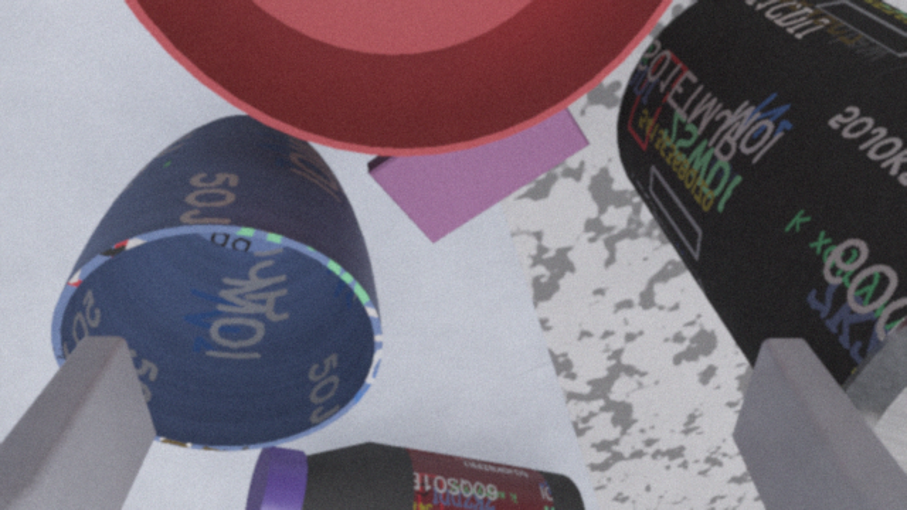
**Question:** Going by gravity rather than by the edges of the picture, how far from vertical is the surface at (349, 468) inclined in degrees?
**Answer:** 3

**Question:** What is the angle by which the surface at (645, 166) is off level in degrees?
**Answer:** 90

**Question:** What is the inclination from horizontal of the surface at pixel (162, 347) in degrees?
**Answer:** 84

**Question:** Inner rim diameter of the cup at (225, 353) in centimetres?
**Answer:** 5.9

